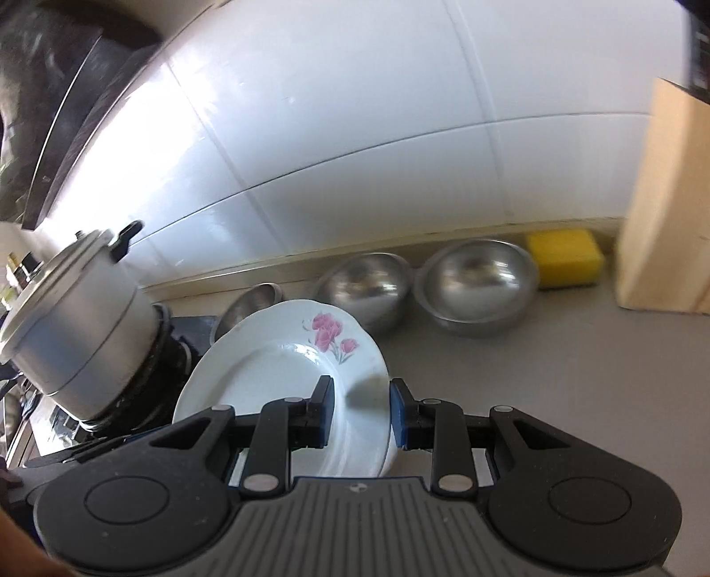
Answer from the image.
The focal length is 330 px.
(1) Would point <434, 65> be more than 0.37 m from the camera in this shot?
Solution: no
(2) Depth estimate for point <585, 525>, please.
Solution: 0.039 m
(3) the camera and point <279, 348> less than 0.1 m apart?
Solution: no
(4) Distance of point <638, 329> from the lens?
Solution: 0.223 m
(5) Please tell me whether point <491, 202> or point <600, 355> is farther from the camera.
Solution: point <491, 202>
